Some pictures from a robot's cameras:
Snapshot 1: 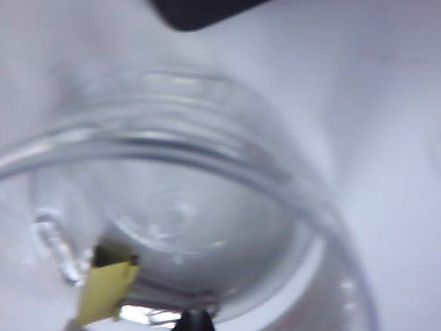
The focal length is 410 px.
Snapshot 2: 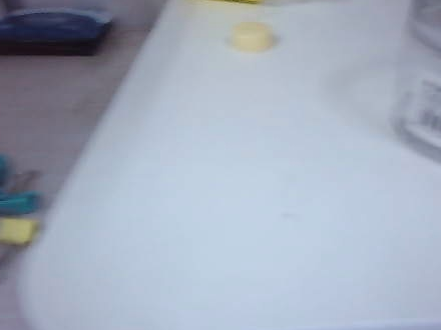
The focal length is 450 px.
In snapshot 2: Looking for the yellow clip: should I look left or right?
left
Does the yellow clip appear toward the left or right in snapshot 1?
left
